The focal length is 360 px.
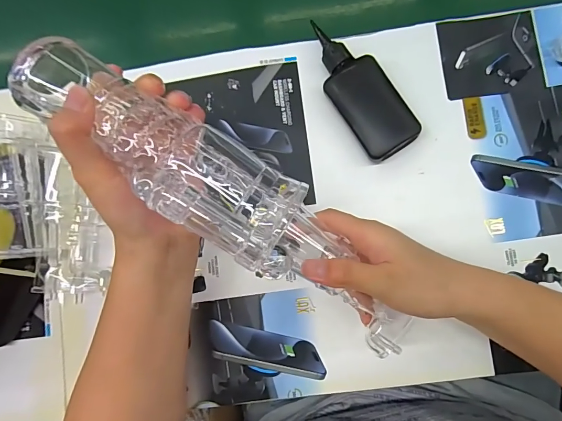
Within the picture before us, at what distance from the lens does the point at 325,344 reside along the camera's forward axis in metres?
0.322

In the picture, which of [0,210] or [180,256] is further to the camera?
[0,210]

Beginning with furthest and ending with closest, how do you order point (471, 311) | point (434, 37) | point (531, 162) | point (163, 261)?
point (434, 37) → point (531, 162) → point (163, 261) → point (471, 311)

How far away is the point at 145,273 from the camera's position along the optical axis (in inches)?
10.52

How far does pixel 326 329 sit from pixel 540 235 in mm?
217

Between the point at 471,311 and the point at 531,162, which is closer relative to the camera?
the point at 471,311

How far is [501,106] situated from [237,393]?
366 mm

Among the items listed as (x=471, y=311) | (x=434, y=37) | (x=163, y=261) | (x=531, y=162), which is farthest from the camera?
(x=434, y=37)

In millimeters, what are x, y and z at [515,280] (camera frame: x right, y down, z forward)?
(160, 48, 223)

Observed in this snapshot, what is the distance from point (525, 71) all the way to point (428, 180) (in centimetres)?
14.1

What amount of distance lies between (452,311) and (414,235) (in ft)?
0.370

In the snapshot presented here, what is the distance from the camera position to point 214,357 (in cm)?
33.8

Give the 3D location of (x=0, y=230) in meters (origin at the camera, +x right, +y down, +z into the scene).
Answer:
(-0.243, 0.020, 0.359)

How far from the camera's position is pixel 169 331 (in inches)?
11.07

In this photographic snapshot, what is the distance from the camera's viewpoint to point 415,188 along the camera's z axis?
1.069ft

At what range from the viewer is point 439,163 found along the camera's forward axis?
0.324 m

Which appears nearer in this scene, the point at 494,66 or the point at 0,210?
the point at 494,66

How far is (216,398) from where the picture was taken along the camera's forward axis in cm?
33.2

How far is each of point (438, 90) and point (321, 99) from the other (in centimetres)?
11.3

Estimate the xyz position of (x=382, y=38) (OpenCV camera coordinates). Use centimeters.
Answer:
(9.9, -16.5, 34.7)

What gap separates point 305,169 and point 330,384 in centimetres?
20.2

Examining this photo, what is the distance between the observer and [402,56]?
344 millimetres

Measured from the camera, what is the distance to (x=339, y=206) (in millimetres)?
339
